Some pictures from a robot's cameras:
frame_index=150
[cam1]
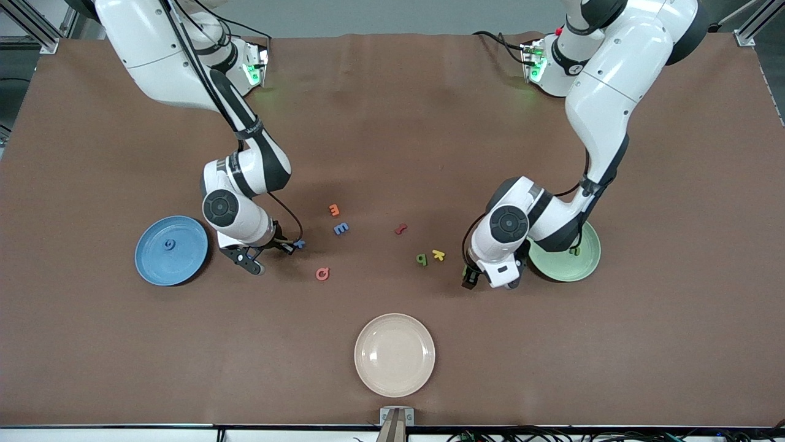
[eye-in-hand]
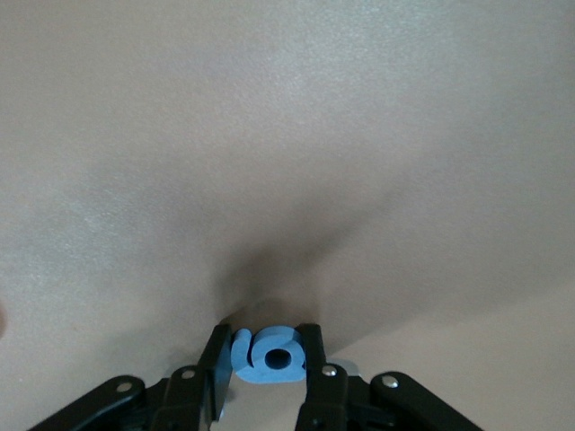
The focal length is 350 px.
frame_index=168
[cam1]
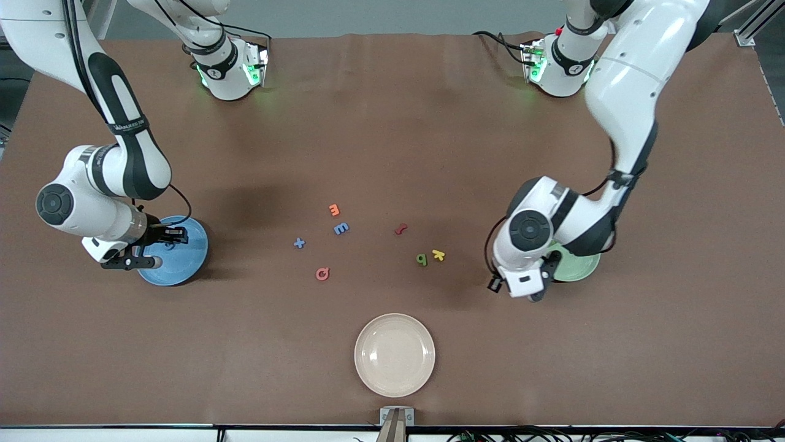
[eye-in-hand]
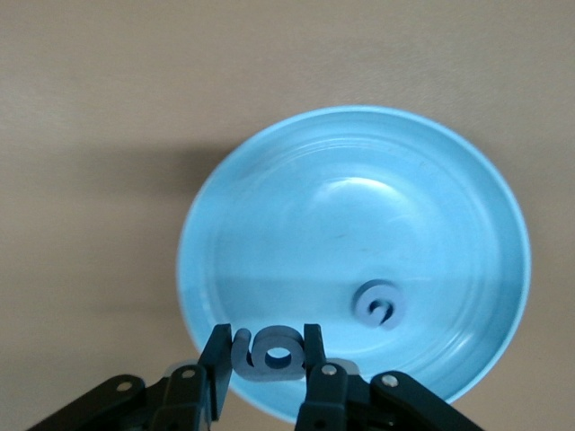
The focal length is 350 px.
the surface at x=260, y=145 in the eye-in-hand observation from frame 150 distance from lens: 13.9 cm
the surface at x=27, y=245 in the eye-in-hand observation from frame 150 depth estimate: 14.7 cm
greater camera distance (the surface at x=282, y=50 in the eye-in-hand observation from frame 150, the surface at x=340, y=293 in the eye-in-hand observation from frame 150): the surface at x=340, y=293 in the eye-in-hand observation from frame 150
